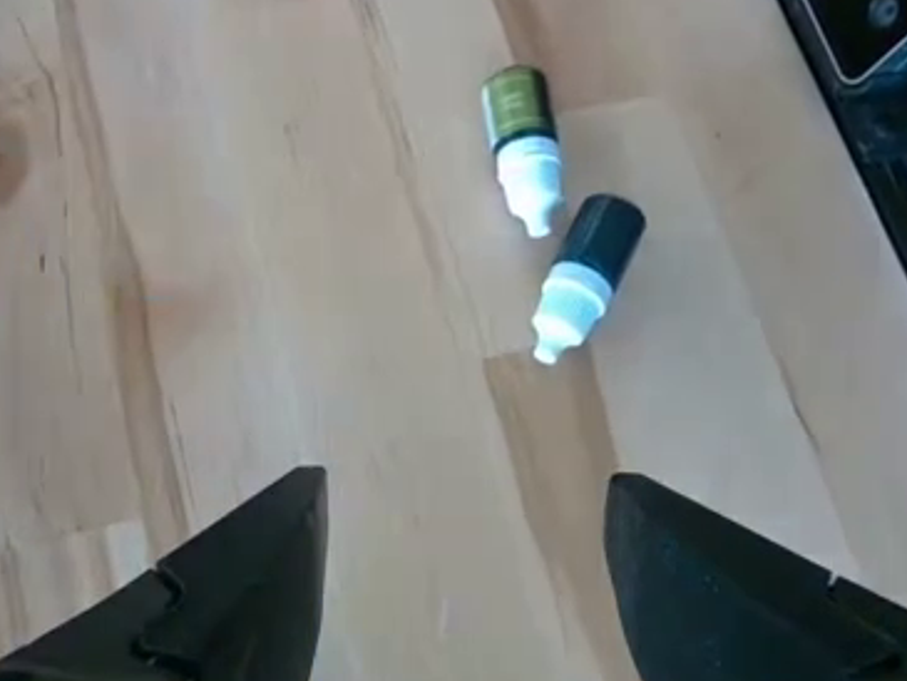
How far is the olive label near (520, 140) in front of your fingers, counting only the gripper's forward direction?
5 in
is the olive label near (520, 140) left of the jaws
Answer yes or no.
no
